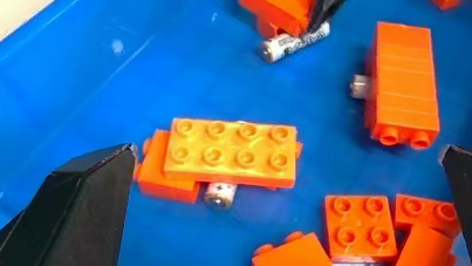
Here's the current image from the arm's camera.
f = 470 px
length the flat two-row orange plate please
5.9 cm
What's the spatial distance between the flat two-row orange plate and the silver battery?
9.5 cm
Guess how far the silver battery is from the lens.
27.3 cm
